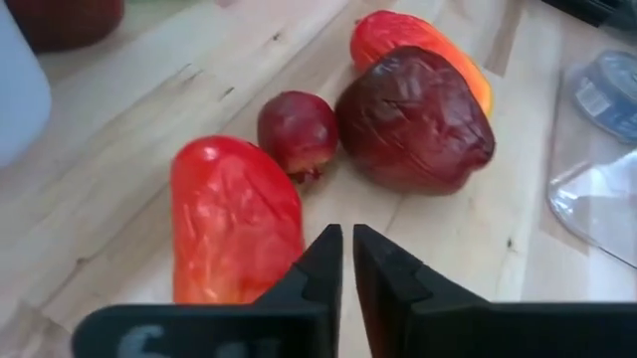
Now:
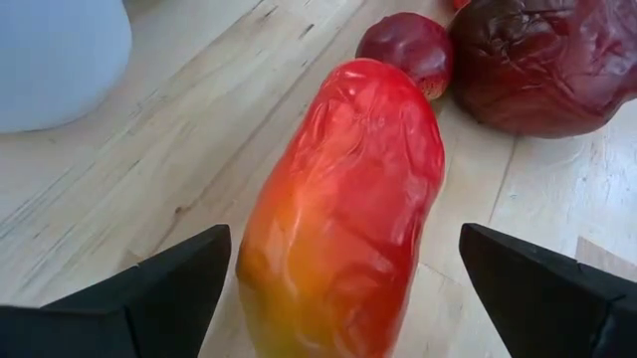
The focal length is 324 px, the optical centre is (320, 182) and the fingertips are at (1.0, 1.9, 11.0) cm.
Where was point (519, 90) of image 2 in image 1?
[387, 160]
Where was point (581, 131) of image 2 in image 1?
[444, 193]
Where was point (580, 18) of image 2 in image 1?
[422, 109]
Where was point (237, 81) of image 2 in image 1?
[154, 139]
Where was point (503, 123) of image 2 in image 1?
[385, 184]
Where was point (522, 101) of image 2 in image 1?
[391, 168]
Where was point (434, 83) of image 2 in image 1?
[316, 150]
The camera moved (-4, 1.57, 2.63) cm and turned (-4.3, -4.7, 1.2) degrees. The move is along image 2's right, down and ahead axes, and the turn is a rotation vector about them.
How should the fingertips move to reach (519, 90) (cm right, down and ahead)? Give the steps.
Same point in image 1: (387, 160)
Lens distortion: small
Corrected for the turn = (387, 160) rotated by (4.3, 4.7, -1.2) degrees = (415, 133)
Disparity in x = 415 - 519 = -104 px
Pixels from centre = 415 - 320 = 95 px
Depth = (focal length * move right - pixels from centre * move ahead) / disparity = (324 * (-4) - 95 * 2.63) / (-104) = (-1296 - 249.85) / (-104) = -1545.85 / (-104) = 14.9 cm
Right of the camera ≈ 9.3 cm
Down from the camera ≈ -4.3 cm
Offset = (right, down, depth) - fingertips = (9.3, -4.3, 14.9) - (1.0, 1.9, 11.0) = (8.3, -6.2, 3.9) cm
Between the fingers? no
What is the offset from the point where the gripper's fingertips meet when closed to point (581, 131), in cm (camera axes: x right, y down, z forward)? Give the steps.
Same point in image 1: (444, 193)
Lens distortion: small
Corrected for the turn = (444, 193) rotated by (4.3, 4.7, -1.2) degrees = (476, 166)
Disparity in x = 476 - 581 = -105 px
Pixels from centre = 476 - 320 = 156 px
Depth = (focal length * move right - pixels from centre * move ahead) / disparity = (324 * (-4) - 156 * 2.63) / (-105) = (-1296 - 410.28) / (-105) = -1706.28 / (-105) = 16.3 cm
Right of the camera ≈ 13.4 cm
Down from the camera ≈ -2.6 cm
Offset = (right, down, depth) - fingertips = (13.4, -2.6, 16.3) - (1.0, 1.9, 11.0) = (12.4, -4.5, 5.3) cm
Between the fingers? no
